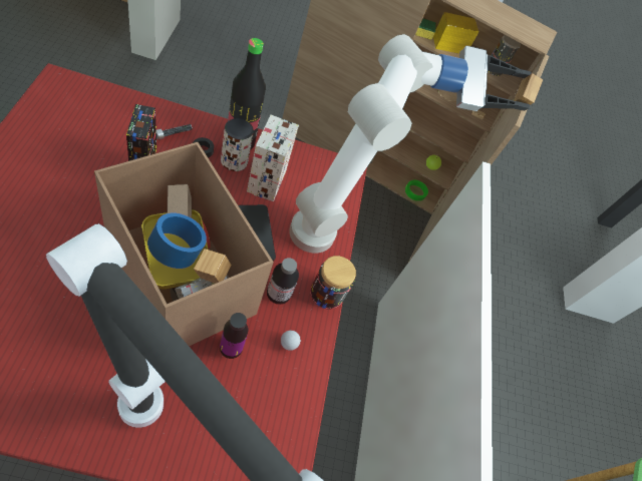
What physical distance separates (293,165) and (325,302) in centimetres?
40.5

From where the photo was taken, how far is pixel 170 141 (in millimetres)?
1304

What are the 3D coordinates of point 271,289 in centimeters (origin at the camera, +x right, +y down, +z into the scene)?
(-10.4, 10.1, 110.3)

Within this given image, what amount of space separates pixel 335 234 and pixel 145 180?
1.429ft

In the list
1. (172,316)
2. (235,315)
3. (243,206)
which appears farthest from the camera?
(243,206)

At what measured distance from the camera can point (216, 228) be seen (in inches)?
44.02

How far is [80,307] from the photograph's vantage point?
3.383ft

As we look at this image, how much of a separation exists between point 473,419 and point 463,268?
39.2 cm

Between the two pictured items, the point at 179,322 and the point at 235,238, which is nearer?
the point at 179,322

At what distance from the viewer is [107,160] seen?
48.45 inches

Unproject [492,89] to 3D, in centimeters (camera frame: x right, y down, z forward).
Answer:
(64.1, -56.6, 198.2)

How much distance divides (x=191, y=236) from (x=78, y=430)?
389mm

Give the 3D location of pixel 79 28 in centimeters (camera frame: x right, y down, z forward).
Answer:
(-112.6, -99.1, 246.8)

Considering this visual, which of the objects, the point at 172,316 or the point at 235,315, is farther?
the point at 235,315

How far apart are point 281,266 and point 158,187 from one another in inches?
11.77

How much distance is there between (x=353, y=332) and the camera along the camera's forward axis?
1954 millimetres

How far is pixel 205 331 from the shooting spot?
3.355ft

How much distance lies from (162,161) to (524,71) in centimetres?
82.4

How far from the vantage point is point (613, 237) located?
255.6 centimetres

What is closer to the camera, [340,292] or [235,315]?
[235,315]

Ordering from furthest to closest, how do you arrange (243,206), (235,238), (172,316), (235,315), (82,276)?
(243,206) → (235,238) → (235,315) → (172,316) → (82,276)

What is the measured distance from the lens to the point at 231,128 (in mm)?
1210

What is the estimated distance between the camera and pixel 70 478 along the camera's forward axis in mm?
1496
